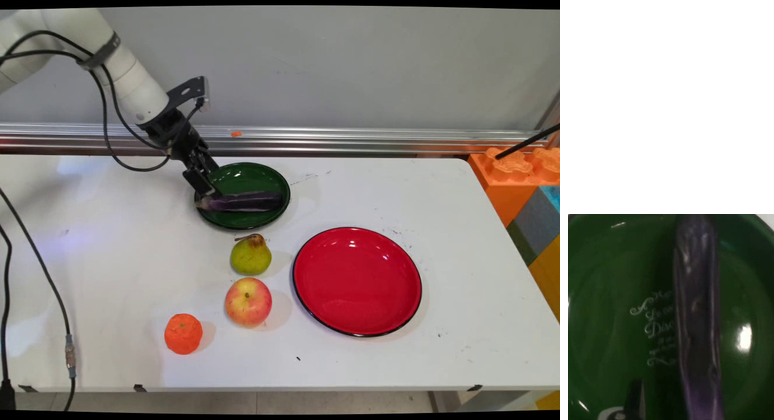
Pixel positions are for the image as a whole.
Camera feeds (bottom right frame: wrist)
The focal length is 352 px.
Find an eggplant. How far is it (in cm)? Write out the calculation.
Location: (698, 325)
Endpoints: (677, 329), (718, 326)
Apparent span = sqrt((718 - 677)**2 + (329 - 326)**2) = 41 px
Physical span ~ 2.9 cm
Distance from the camera = focal length * physical span / apparent span = 352 * 2.9 / 41 = 24.9 cm
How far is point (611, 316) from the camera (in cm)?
28.4
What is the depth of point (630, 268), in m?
0.291
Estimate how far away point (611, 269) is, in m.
0.290
